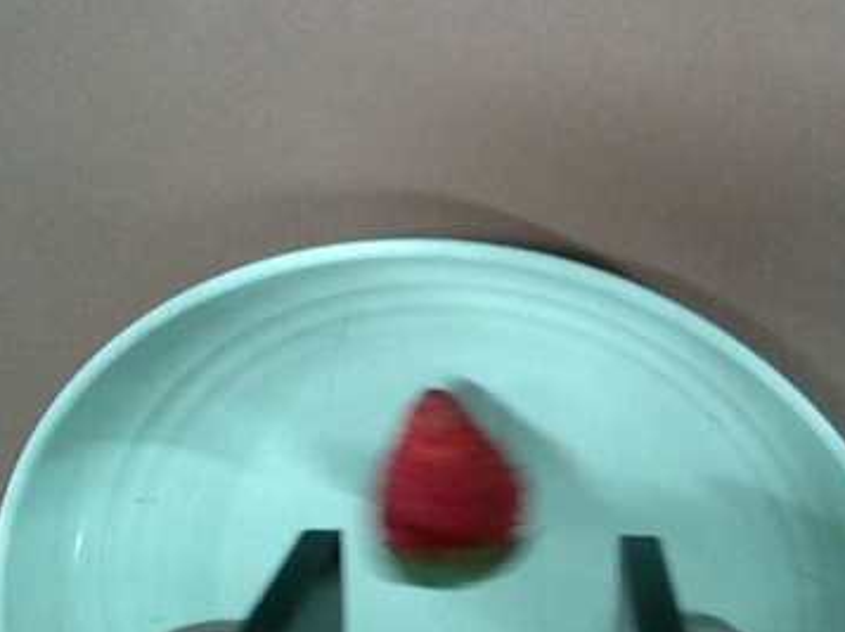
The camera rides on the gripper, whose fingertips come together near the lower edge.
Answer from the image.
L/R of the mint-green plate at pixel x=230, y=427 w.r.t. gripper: left
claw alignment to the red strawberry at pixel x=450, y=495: 7 mm to the left / 15 mm up
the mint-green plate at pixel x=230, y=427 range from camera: 202 mm
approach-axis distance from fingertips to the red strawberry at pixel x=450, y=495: 21 mm
